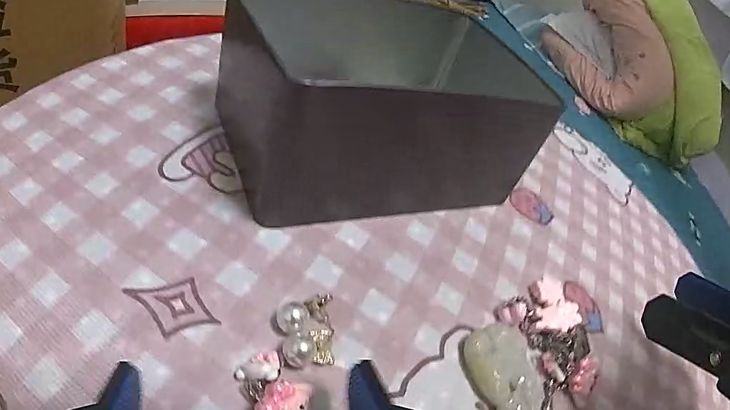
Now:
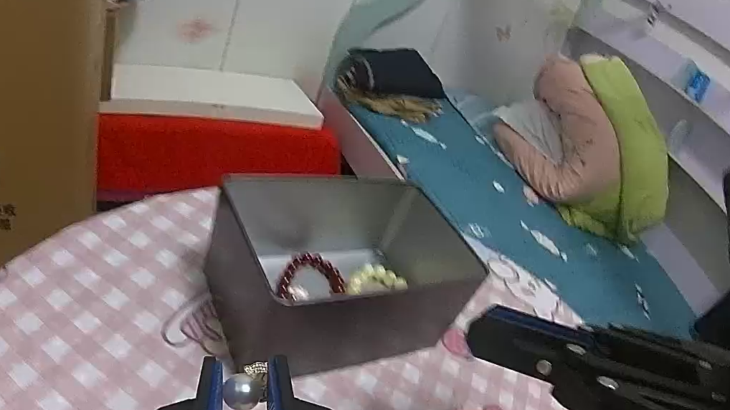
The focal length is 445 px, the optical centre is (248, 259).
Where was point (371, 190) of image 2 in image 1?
[419, 16]
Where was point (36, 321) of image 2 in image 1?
[9, 164]
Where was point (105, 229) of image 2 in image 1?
[103, 71]
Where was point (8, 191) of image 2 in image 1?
hidden
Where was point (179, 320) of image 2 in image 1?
[182, 154]
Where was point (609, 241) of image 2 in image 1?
[661, 163]
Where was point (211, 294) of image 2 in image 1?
[223, 128]
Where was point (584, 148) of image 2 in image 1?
[637, 62]
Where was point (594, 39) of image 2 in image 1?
out of view
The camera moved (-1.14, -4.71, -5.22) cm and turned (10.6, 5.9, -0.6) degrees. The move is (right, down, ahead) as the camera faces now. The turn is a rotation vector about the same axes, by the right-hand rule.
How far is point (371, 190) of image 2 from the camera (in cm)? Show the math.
Match in image 1: (419, 16)
Lens distortion: too large to triangulate
Estimated depth ≈ 28.9 cm
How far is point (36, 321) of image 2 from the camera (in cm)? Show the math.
Match in image 1: (9, 164)
Lens distortion: too large to triangulate
Estimated depth ≈ 22.9 cm
